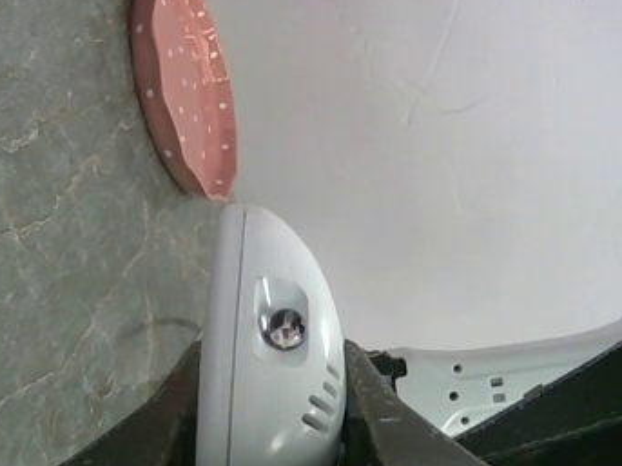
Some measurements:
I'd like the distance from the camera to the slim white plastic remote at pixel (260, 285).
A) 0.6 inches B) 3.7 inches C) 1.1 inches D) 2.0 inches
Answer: B
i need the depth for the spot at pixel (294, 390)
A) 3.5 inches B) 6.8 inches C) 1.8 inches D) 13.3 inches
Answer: A
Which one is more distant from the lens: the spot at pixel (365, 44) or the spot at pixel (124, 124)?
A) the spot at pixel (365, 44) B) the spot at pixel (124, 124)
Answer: A
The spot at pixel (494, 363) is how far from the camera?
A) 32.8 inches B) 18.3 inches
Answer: B
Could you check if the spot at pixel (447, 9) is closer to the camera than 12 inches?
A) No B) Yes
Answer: A
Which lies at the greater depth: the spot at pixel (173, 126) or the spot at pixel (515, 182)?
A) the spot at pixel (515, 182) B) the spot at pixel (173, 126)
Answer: A
